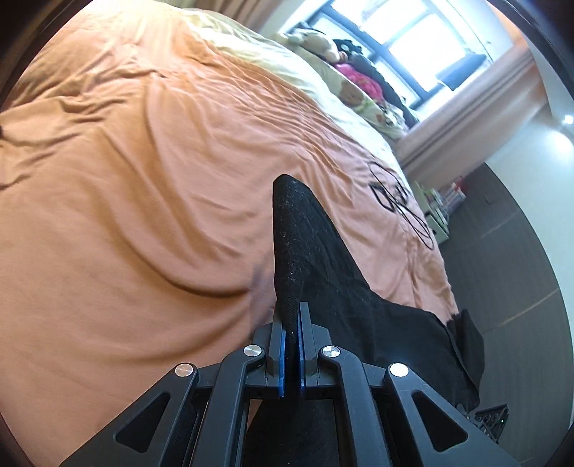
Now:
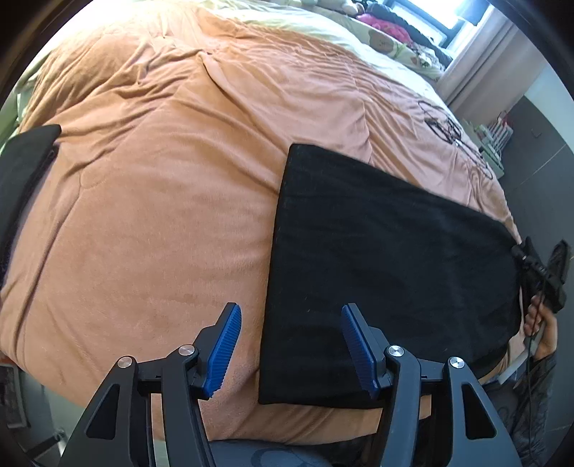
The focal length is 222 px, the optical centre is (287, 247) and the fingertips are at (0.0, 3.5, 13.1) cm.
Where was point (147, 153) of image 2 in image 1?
[51, 192]
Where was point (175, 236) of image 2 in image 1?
[53, 302]
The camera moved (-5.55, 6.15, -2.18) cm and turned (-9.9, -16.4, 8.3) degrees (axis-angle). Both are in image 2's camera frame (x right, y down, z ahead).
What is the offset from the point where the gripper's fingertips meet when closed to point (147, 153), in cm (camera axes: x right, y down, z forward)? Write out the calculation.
In image 1: (51, 192)
Lens distortion: too large to triangulate
Depth ≈ 21.5 cm
Right of the camera ≈ -17.2 cm
Down from the camera ≈ -11.6 cm
From the fingertips = (right, down, depth) − fingertips = (-17.2, -11.6, 21.5) − (0.0, 3.5, 13.1) = (-17.2, -15.1, 8.4) cm
If I closed now, would that point be between the fingertips? no
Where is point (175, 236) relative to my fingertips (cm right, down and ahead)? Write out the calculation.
In image 1: (53, 302)
Lens distortion: too large to triangulate
Depth ≈ 18.7 cm
Right of the camera ≈ -10.4 cm
Down from the camera ≈ -1.0 cm
From the fingertips = (right, down, depth) − fingertips = (-10.4, -1.0, 18.7) − (0.0, 3.5, 13.1) = (-10.4, -4.5, 5.6) cm
If I closed now, would that point be between the fingertips? no
